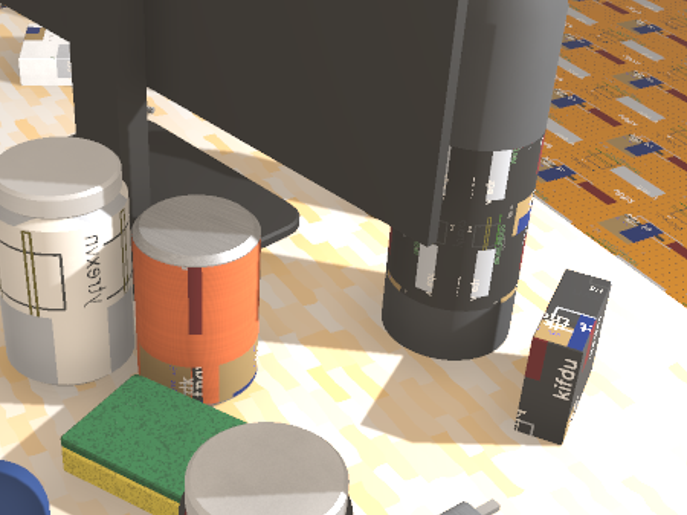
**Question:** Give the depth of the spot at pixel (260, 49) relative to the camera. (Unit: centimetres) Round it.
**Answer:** 69 cm

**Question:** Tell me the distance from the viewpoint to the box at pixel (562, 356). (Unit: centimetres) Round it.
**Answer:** 65 cm

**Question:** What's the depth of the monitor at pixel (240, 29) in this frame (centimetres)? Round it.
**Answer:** 70 cm

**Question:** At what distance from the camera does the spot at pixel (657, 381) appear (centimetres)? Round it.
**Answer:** 74 cm

